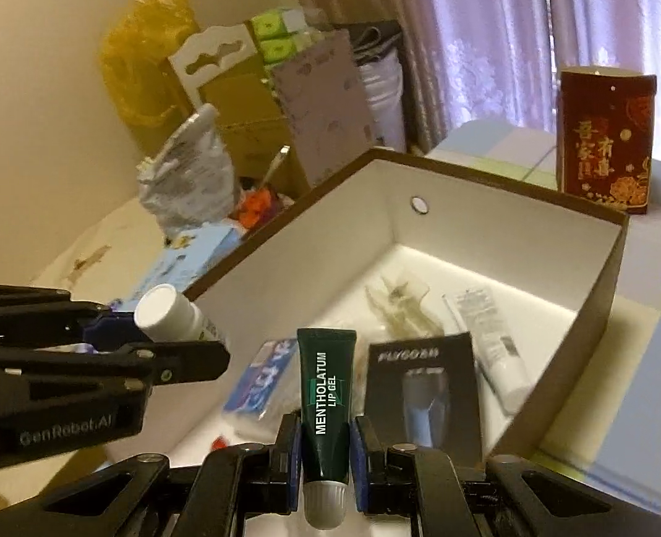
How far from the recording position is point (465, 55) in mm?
1421

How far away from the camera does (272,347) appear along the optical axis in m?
0.38

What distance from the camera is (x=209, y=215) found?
1.12m

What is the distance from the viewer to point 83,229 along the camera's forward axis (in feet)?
4.81

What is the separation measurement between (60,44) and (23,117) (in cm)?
26.9

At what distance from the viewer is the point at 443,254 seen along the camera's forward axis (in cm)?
44.5

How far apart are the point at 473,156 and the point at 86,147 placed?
1.32 meters

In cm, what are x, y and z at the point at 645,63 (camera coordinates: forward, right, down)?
(103.6, 93.5, -63.2)

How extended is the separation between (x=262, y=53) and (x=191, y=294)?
4.111ft

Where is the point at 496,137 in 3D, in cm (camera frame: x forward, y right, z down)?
(61.5, 23.8, -19.1)

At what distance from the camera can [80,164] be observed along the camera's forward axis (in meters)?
1.38

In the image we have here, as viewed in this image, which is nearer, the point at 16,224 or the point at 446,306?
the point at 446,306

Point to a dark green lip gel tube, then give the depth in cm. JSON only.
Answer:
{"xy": [326, 384], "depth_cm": 11.2}

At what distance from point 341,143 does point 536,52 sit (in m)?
0.69

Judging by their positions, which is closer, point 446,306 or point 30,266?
point 446,306

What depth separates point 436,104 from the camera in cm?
155.9

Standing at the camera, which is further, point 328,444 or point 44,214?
point 44,214

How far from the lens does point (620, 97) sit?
0.34m
